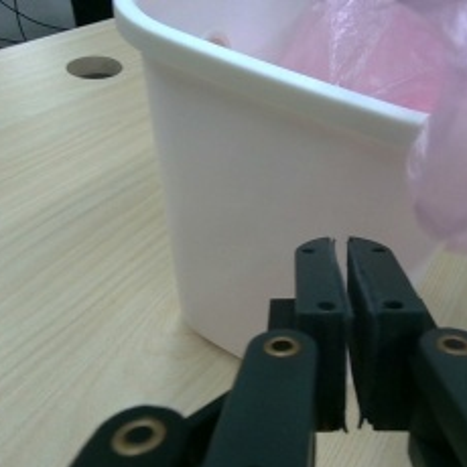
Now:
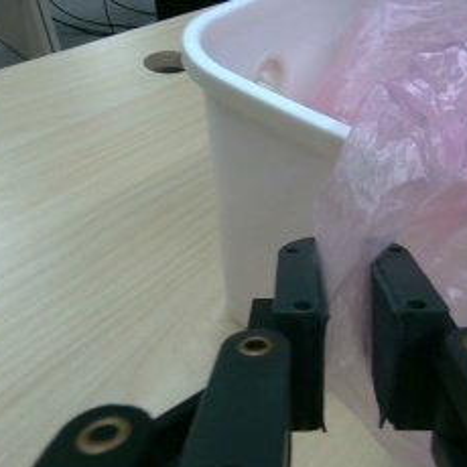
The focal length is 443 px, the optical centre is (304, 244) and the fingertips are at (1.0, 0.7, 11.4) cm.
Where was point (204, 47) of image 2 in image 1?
[141, 7]
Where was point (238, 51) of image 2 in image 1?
[183, 20]
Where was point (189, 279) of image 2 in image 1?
[137, 292]
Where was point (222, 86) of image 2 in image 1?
[169, 46]
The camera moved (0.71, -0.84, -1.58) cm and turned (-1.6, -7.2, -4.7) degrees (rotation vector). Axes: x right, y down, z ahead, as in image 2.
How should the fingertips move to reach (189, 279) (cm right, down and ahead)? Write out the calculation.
Match in image 1: (137, 292)
Lens distortion: small
Without the rotation = (137, 292) rotated by (1.6, 7.2, 4.7) degrees = (196, 267)
Parallax in y = 267 - 279 = -12 px
Pixels from centre = 267 - 244 = 23 px
Depth = (focal length * move down - pixels from centre * move ahead) / parallax = (443 * (-0.84) - 23 * (-1.58)) / (-12) = (-372.12 - (-36.34)) / (-12) = -335.78 / (-12) = 28.0 cm
Right of the camera = (x - centre x) * depth / focal length = (189 - 304) * 28.0 / 443 = -7.3 cm
Down from the camera = (y - centre y) * depth / focal length = (279 - 244) * 28.0 / 443 = 2.2 cm
Offset = (right, down, depth) - fingertips = (-7.3, 2.2, 28.0) - (1.0, 0.7, 11.4) = (-8.3, 1.5, 16.6) cm
If I closed now, would that point be between the fingertips? no
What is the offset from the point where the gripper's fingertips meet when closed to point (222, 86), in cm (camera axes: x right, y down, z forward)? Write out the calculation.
Match in image 1: (169, 46)
Lens distortion: small
Without the rotation = (169, 46) rotated by (1.6, 7.2, 4.7) degrees = (243, 29)
Parallax in y = 29 - 86 = -57 px
Pixels from centre = 29 - 244 = -215 px
Depth = (focal length * move down - pixels from centre * move ahead) / parallax = (443 * (-0.84) - (-215) * (-1.58)) / (-57) = (-372.12 - 339.7) / (-57) = -711.82 / (-57) = 12.5 cm
Right of the camera = (x - centre x) * depth / focal length = (222 - 304) * 12.5 / 443 = -2.3 cm
Down from the camera = (y - centre y) * depth / focal length = (86 - 244) * 12.5 / 443 = -4.5 cm
Offset = (right, down, depth) - fingertips = (-2.3, -4.5, 12.5) - (1.0, 0.7, 11.4) = (-3.3, -5.2, 1.1) cm
If I closed now, would that point be between the fingertips? no
